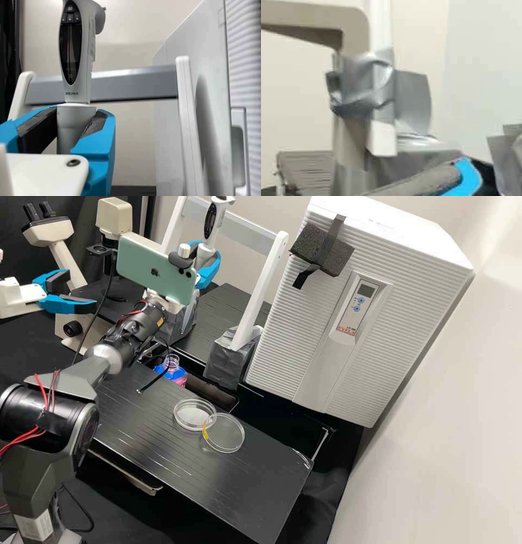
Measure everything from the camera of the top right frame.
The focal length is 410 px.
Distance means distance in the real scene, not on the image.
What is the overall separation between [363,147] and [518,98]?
0.352 m

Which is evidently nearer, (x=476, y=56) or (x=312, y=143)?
(x=476, y=56)

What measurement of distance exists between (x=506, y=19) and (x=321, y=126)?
0.618 m

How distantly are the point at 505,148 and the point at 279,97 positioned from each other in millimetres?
651

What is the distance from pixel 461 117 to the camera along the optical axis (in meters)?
0.782

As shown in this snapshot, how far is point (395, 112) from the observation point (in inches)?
14.62

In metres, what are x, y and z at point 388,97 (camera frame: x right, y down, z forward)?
(-0.002, -0.001, 0.357)

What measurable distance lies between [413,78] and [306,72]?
783mm

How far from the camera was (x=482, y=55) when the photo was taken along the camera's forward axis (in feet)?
2.314

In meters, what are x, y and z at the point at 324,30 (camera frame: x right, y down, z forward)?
(-0.058, -0.058, 0.361)

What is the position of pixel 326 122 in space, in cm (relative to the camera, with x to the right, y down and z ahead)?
(-17.4, 6.6, 110.3)

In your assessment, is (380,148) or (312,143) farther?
(312,143)

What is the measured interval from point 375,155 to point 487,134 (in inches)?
15.92

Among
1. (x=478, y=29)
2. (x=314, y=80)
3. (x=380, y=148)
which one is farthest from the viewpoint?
(x=314, y=80)

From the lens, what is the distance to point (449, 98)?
2.670 ft

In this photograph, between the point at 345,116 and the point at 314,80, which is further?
the point at 314,80

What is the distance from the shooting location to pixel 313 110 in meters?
1.090

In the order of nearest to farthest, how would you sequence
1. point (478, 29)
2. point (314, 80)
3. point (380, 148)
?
point (380, 148), point (478, 29), point (314, 80)

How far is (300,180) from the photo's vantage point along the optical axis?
2.150ft

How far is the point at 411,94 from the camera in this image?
34.0 cm

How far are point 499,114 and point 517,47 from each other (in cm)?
12.1

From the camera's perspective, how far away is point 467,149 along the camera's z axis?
30.37 inches

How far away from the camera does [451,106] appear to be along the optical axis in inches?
31.94
